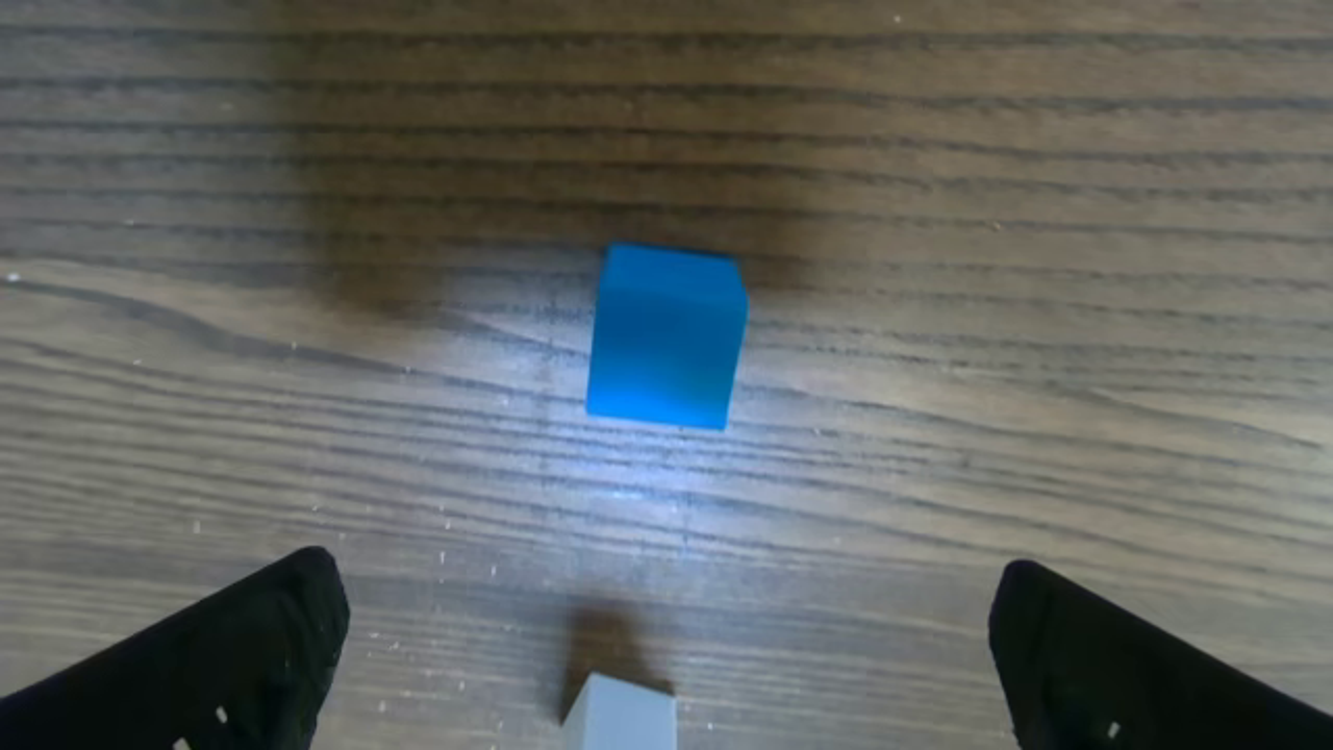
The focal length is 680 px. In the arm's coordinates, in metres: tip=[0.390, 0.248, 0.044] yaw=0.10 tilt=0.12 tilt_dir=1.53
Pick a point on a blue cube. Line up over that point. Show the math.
Blue cube: pixel (667, 340)
Going straight down, the gripper lands at: (665, 416)
Error right in the picture ≈ 0.000 m
Error up in the picture ≈ 0.027 m
Picture right, in the arm's axes = (cos(yaw), sin(yaw)) = (cos(0.10), sin(0.10)) = (0.995, 0.100)
Picture up, in the arm's axes = (-sin(yaw), cos(yaw)) = (-0.100, 0.995)
Move = error right × picture right + error up × picture up = 0.000 × (0.995, 0.100) + 0.027 × (-0.100, 0.995) = (-0.003, 0.027) m
Goal = tip + move = (0.390, 0.248) + (-0.003, 0.027) = (0.387, 0.275) m
Distance to move = √((-0.003)² + 0.027²) = 0.027 m
Lined up before moving (within 0.02 m)? 0.027 ≥ 0.02, so no
